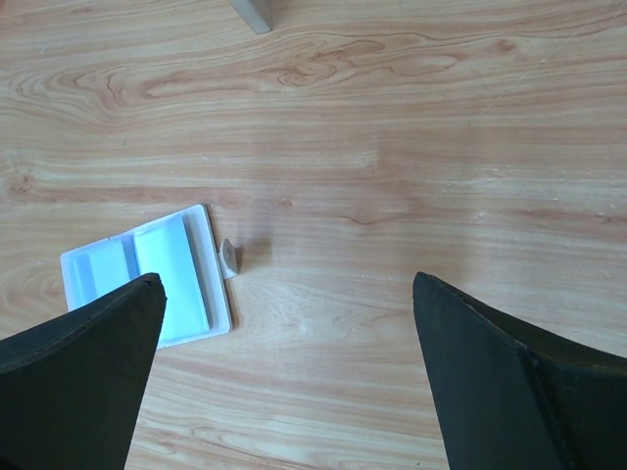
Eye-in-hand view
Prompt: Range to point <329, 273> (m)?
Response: 0.309 metres

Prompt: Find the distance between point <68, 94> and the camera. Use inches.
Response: 15.2 inches

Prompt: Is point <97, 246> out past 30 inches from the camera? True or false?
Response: false

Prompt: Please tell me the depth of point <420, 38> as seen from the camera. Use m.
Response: 0.299 metres

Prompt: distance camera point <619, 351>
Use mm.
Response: 259 millimetres

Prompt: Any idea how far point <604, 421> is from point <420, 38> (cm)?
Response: 29.1 centimetres

